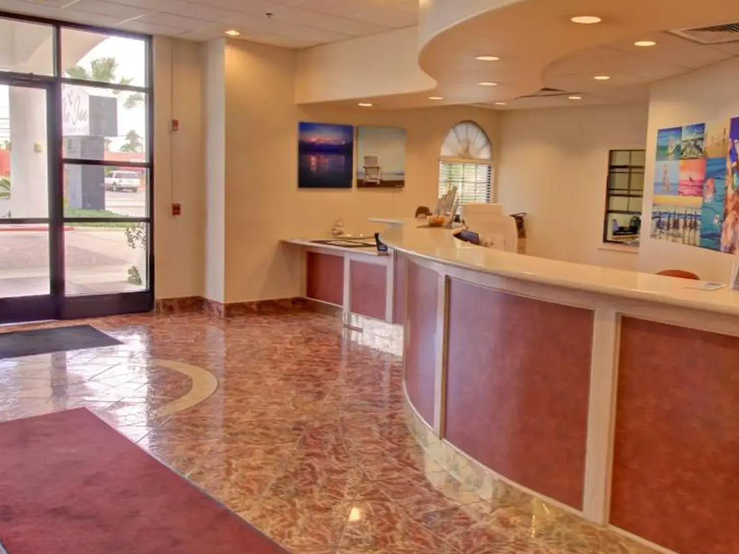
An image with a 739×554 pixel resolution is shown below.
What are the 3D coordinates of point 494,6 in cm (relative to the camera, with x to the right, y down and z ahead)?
(65, -138, 377)

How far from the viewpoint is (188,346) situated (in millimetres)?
7492

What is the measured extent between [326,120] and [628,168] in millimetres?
4402

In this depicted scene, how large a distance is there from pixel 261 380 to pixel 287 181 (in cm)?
367

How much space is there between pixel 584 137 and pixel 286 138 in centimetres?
463

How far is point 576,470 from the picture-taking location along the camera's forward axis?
3.36 metres

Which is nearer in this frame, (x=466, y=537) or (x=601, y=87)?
(x=466, y=537)

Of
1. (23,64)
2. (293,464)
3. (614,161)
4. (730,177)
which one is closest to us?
(293,464)

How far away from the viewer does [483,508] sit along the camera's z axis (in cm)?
377

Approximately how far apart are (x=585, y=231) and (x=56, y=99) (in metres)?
7.22

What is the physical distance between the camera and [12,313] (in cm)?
851

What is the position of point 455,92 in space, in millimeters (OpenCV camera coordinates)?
(859, -1791, 7208)

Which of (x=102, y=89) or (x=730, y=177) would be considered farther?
(x=102, y=89)

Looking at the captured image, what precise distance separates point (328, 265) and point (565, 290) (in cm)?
601

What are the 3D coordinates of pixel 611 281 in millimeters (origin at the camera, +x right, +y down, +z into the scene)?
(1086, 21, 3210)

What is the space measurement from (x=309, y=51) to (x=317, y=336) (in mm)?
3444

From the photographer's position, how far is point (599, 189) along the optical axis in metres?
10.8

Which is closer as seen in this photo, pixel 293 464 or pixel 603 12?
pixel 603 12

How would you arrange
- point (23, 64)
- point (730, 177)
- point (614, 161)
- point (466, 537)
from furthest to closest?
point (614, 161)
point (23, 64)
point (730, 177)
point (466, 537)

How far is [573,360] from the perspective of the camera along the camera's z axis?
3334 millimetres

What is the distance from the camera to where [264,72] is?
29.6ft

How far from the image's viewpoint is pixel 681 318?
2.86m

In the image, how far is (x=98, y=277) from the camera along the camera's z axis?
897 cm
